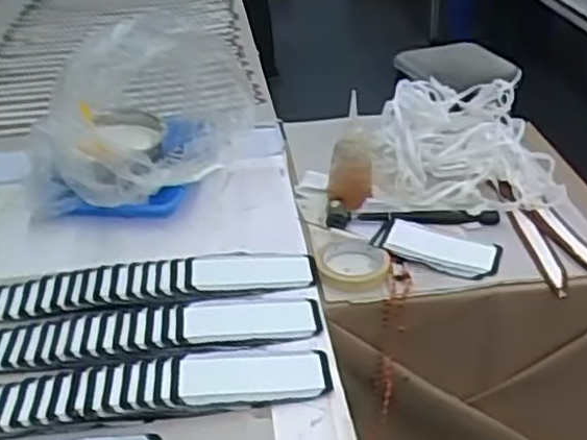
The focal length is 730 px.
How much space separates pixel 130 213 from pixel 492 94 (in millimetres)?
616

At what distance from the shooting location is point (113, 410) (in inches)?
29.22

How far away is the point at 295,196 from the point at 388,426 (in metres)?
0.359

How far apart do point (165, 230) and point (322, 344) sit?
0.338 metres

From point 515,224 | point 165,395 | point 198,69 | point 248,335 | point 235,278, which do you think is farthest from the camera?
point 198,69

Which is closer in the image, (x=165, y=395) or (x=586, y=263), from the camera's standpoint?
(x=165, y=395)

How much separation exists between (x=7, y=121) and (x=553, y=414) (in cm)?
107.4

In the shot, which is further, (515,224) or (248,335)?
(515,224)

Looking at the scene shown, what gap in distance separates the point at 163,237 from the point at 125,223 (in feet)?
0.184

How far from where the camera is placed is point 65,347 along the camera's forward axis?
0.829 meters

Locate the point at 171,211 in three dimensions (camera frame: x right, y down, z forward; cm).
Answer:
(-17.2, -1.2, 103.8)

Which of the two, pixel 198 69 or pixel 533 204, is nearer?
pixel 533 204

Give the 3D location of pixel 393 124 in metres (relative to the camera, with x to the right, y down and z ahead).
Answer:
(0.154, -0.147, 1.131)

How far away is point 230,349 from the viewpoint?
0.811 m

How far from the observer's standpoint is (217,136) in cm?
114.0

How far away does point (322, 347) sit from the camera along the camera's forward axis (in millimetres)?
811

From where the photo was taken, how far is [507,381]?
3.202 ft

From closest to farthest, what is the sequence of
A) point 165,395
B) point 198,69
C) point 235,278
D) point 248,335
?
point 165,395 → point 248,335 → point 235,278 → point 198,69

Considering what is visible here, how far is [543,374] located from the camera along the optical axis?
973mm

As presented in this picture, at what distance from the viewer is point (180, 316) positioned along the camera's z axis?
85.1 centimetres

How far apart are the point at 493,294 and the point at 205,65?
0.660 metres

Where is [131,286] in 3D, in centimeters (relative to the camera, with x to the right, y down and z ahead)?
(-20.0, 8.2, 91.1)

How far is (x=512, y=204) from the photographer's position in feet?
3.421
